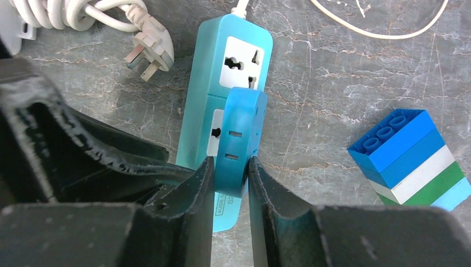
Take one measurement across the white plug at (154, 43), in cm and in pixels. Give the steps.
Physical size: about 2.8 cm
Opposite edges: (134, 43), (172, 43)
Size in pixels = 172 - 134 = 38 px
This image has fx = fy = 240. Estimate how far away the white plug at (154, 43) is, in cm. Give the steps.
Depth = focal length * physical size / size in pixels = 240 * 2.8 / 38 = 17.7 cm
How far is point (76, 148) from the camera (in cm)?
7.3
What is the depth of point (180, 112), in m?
0.207
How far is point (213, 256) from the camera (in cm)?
22.9
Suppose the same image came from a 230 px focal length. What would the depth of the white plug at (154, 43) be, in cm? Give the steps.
Depth = focal length * physical size / size in pixels = 230 * 2.8 / 38 = 16.9 cm
